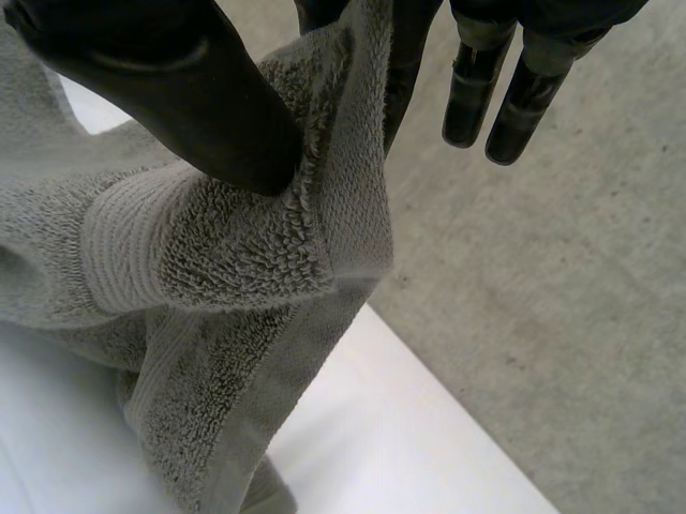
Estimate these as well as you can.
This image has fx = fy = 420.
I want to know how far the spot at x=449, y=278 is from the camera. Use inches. 26.1 in
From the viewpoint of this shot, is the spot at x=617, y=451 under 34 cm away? no
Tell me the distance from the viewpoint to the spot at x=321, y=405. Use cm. 46.4 cm
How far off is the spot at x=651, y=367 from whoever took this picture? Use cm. 54.4 cm
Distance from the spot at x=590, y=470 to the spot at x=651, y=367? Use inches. 6.6 in
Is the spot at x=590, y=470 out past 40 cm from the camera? yes
